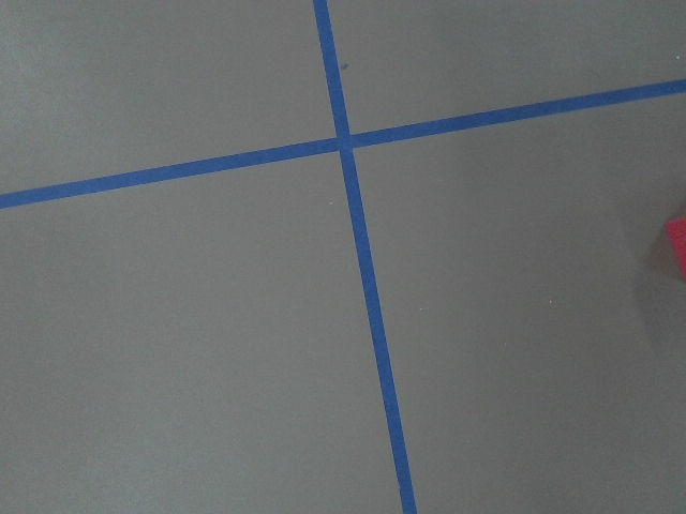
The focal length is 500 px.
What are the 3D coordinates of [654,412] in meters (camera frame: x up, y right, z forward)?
(-0.116, 0.235, 0.374)

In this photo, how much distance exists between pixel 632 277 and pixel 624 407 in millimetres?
98

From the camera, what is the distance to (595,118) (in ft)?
1.219

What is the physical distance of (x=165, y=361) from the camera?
365mm

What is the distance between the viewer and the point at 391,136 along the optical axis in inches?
14.51

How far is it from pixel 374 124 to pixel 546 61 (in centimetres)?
13.7

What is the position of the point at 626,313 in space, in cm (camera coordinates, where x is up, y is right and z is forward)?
(-4.1, 21.3, 37.3)

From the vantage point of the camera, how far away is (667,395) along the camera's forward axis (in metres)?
0.374

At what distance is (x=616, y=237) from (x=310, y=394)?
257 mm

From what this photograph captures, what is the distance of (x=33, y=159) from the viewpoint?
36.3 centimetres

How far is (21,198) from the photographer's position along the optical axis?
36.0cm

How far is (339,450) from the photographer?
14.50 inches

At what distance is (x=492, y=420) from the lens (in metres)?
0.371

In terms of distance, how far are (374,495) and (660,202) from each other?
0.306m

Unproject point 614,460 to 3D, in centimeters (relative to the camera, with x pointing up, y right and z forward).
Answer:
(-15.2, 20.5, 37.3)

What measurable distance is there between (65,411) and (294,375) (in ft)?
0.554

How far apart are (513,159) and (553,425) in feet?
0.662

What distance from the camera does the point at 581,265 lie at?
1.220 ft
